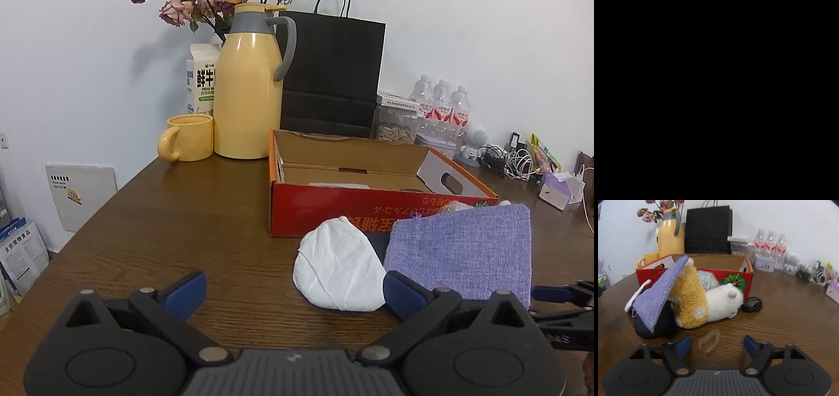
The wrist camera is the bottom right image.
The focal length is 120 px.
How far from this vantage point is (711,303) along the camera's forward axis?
0.184 meters

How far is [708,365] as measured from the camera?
5.32 inches

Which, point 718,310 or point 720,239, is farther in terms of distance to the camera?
point 720,239

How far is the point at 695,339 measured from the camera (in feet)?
0.565

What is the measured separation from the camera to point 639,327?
0.498 ft

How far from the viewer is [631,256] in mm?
887

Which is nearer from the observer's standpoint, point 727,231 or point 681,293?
point 681,293

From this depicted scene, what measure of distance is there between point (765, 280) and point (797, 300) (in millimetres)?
153

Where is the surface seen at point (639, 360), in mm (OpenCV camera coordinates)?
(-50, 38, 53)

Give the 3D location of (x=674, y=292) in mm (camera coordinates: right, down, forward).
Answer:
(-59, -8, 148)

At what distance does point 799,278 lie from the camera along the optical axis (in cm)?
54.5

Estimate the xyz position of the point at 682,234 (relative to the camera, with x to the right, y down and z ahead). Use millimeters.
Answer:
(-180, -330, 512)

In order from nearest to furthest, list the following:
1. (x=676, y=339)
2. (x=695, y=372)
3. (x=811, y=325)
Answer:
(x=695, y=372), (x=676, y=339), (x=811, y=325)

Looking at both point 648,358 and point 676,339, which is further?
point 676,339

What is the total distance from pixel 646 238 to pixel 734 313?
1003mm

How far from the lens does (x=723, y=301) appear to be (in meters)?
0.183

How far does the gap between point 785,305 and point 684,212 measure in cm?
78.7

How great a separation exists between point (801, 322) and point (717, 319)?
0.194m

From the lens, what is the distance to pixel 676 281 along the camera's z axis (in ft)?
0.473

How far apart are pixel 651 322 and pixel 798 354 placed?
0.463 feet

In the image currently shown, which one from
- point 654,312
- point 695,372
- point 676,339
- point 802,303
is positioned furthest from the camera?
point 802,303

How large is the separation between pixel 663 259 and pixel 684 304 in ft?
1.176

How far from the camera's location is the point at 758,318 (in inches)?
8.94
